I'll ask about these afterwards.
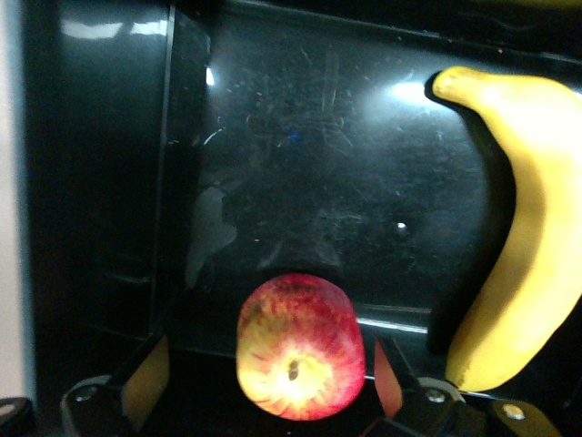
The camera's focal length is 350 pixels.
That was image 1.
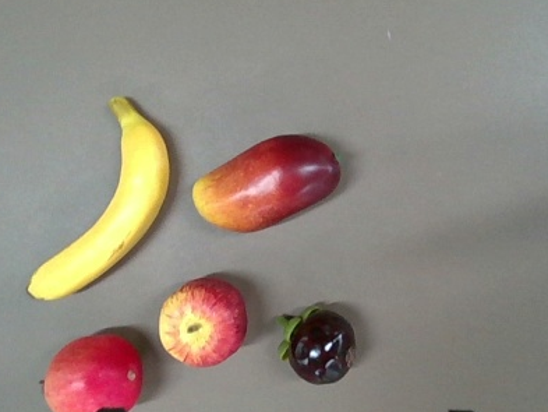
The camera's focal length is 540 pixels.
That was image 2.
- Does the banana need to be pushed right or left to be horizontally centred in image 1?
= left
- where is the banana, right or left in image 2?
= left
